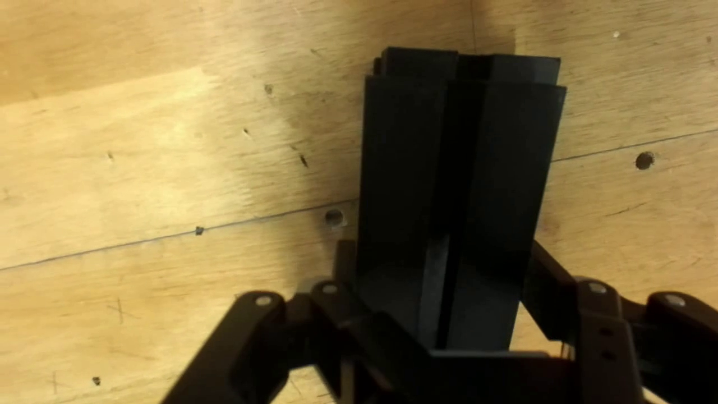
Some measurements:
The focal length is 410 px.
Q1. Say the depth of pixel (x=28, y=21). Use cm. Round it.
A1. 18 centimeters

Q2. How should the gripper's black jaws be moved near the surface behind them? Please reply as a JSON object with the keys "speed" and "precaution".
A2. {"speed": "slow", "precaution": "avoid scraping the jaws against the surface"}

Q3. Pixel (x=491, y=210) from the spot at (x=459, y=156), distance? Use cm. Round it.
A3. 2 centimeters

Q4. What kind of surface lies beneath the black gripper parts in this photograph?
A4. A light-coloured wooden surface lies beneath the black gripper parts.

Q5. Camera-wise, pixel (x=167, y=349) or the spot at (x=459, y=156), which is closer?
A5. The spot at (x=459, y=156)

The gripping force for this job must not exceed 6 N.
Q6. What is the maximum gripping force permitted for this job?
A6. 6 N

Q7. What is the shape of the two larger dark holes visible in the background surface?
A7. Round

